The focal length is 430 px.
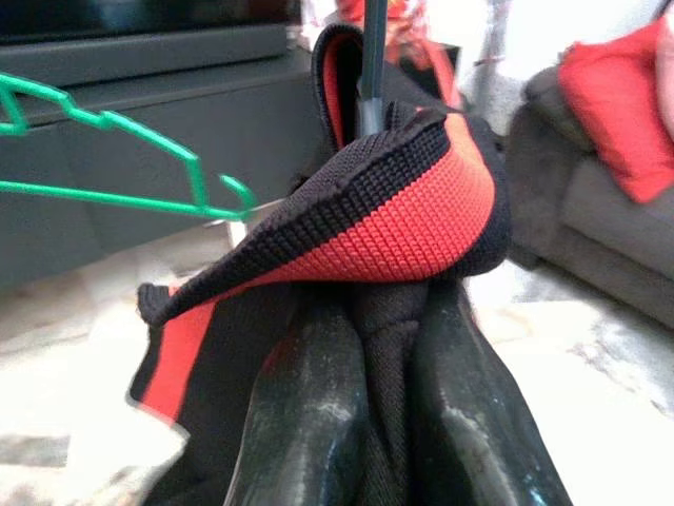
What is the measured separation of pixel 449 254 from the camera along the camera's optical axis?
0.221 feet

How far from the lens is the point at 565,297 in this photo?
3.575ft

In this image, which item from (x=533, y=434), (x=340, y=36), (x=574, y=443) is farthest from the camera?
(x=574, y=443)

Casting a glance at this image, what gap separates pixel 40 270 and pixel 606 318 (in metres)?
1.27

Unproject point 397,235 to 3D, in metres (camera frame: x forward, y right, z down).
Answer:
(0.062, 0.008, -0.002)

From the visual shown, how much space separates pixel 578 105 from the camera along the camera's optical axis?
88.2 cm

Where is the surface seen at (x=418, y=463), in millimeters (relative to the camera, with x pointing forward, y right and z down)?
(61, 11, 31)

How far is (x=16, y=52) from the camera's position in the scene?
0.79 m

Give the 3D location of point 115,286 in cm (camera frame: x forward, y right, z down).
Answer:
(110.1, -58.7, 9.2)

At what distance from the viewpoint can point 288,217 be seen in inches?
2.42

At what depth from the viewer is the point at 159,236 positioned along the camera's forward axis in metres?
0.93

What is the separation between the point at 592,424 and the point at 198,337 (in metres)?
0.95

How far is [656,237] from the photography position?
84.5cm

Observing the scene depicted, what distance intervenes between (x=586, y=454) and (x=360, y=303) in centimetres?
92.6

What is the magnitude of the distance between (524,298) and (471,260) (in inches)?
44.03

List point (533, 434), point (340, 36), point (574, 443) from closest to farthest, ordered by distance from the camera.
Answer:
point (533, 434) → point (340, 36) → point (574, 443)

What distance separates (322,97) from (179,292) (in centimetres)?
5.8

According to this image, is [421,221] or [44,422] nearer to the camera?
[421,221]

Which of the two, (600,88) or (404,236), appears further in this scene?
(600,88)

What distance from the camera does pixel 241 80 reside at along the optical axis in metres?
0.88

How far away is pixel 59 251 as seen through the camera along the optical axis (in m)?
0.84

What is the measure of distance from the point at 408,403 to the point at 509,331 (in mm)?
1029

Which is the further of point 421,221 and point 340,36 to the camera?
point 340,36
